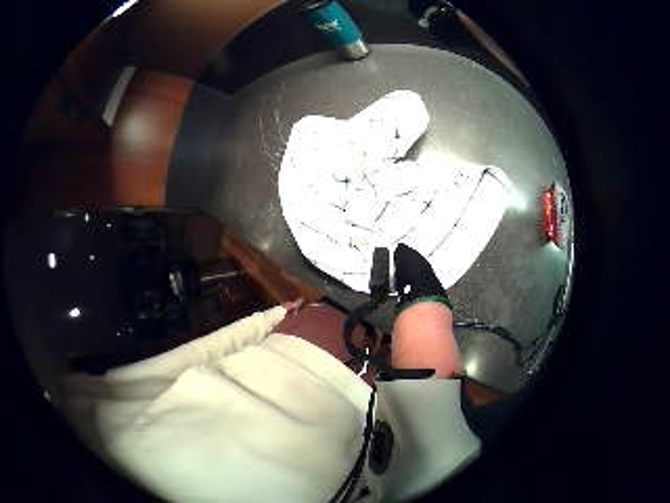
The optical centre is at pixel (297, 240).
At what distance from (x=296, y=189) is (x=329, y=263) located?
0.149m

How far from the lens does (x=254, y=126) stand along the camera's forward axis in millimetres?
465

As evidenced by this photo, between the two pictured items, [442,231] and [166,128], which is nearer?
[442,231]

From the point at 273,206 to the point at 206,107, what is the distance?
0.645 m

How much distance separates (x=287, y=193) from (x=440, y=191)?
0.857 ft

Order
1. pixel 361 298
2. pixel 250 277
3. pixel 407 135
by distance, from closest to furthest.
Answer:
pixel 407 135
pixel 361 298
pixel 250 277

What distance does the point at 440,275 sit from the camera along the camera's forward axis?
190mm

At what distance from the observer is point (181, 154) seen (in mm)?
577

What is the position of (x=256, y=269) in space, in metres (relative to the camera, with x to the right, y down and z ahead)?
(-0.469, 0.331, 1.820)

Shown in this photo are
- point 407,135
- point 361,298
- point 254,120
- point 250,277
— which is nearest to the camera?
point 407,135

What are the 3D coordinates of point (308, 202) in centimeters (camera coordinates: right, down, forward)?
(2.1, -7.1, 29.5)

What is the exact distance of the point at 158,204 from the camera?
1.968 feet

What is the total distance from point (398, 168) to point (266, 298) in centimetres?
175.4

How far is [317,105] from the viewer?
1.037 feet

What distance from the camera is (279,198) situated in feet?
1.345

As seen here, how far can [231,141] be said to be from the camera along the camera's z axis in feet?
1.838

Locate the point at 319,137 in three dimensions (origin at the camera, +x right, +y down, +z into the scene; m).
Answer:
(0.040, -0.188, 0.263)

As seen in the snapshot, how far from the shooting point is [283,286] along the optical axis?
157.3cm

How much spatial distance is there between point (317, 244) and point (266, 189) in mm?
242

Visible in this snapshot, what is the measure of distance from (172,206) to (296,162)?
710 mm

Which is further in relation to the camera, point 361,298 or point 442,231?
point 361,298

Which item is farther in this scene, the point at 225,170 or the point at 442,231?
the point at 225,170

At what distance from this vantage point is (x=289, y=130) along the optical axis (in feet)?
1.230
